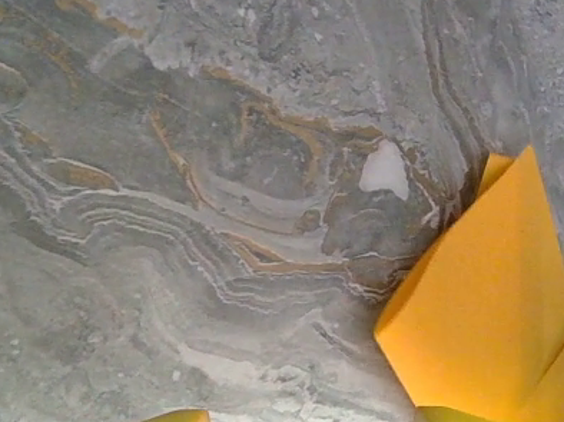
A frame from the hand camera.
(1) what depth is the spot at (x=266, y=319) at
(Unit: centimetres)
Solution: 16.2 cm from the camera.
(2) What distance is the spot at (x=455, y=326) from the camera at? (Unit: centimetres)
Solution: Its depth is about 19.7 cm.
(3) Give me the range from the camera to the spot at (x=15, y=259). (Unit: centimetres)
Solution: Its depth is about 12.6 cm.
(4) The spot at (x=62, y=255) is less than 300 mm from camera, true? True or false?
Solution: True
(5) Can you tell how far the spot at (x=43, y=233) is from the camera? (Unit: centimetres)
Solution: 12.8 cm or so.
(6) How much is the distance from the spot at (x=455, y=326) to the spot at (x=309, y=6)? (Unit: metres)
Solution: It's about 0.119 m.
